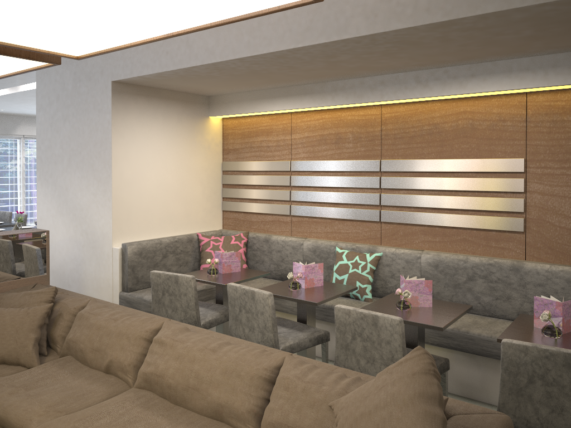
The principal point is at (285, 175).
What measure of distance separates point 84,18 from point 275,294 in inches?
86.0

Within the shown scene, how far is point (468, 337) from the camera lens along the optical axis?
3030 millimetres

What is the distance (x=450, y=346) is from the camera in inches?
122

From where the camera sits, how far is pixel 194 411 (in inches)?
84.7

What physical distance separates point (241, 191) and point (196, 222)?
535 millimetres

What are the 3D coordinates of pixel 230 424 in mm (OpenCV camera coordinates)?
(-226, 1026, 2029)

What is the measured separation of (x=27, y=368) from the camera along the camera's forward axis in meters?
2.69

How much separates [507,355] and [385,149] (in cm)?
217

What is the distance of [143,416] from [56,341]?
1040 millimetres

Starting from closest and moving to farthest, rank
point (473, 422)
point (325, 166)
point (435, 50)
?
point (473, 422) < point (435, 50) < point (325, 166)

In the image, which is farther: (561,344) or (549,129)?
(549,129)

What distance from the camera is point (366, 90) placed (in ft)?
12.7

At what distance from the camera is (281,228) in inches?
182

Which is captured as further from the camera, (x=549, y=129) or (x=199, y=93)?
(x=199, y=93)

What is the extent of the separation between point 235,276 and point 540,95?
97.6 inches

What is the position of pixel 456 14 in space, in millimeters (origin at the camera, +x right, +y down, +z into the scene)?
(813, -766, 2344)

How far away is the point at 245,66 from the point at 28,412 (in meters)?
2.38

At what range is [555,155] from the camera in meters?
3.24

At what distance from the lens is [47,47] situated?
179 cm

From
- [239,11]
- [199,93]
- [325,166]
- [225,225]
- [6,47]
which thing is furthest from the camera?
[225,225]

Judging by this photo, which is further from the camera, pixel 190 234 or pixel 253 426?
pixel 190 234

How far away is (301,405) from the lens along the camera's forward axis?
72.6 inches

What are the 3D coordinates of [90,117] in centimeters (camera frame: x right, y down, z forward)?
(-168, -49, 423)
